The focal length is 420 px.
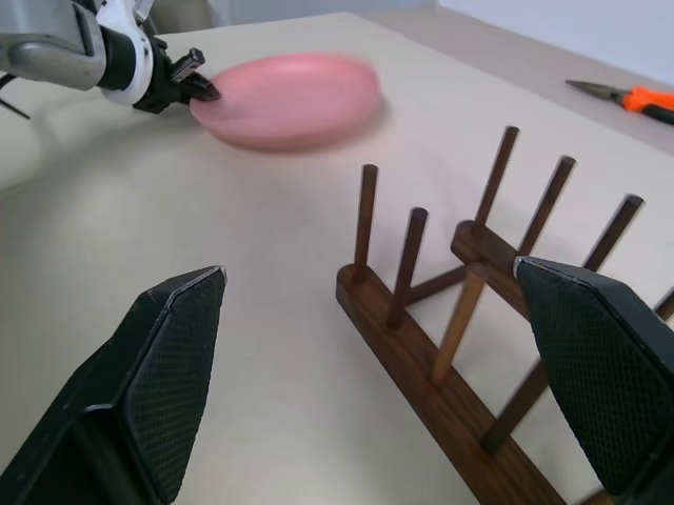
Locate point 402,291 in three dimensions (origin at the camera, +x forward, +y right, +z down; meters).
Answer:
(0.203, 0.035, 0.019)

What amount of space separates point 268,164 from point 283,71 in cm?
19.8

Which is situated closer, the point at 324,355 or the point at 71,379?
the point at 71,379

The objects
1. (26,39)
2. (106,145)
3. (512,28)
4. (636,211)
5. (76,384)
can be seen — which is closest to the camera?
(76,384)

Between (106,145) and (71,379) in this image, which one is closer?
(71,379)

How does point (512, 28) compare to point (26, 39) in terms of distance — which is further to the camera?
point (512, 28)

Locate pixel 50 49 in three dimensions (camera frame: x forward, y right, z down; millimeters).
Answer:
(294, -201, -145)

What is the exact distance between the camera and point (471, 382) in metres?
0.220

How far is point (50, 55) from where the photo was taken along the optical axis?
295 mm

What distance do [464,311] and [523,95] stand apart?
0.442 m

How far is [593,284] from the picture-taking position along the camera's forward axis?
0.249 ft

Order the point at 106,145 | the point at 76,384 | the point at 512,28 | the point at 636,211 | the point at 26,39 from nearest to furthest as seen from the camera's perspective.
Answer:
1. the point at 76,384
2. the point at 636,211
3. the point at 26,39
4. the point at 106,145
5. the point at 512,28

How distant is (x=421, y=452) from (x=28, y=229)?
0.314 m

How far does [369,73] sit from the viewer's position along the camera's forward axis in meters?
0.476

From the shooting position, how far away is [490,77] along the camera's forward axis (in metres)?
0.539

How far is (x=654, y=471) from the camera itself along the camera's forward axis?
6.1cm

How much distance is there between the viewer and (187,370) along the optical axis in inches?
3.03

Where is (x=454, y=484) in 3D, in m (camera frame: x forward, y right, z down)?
(0.185, 0.055, 0.105)

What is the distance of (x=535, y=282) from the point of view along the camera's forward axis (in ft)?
0.308

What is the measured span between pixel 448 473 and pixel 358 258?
0.113 meters

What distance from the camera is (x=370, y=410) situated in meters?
0.211

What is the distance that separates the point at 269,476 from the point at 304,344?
7.2 cm

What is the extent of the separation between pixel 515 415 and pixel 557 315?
0.091 meters
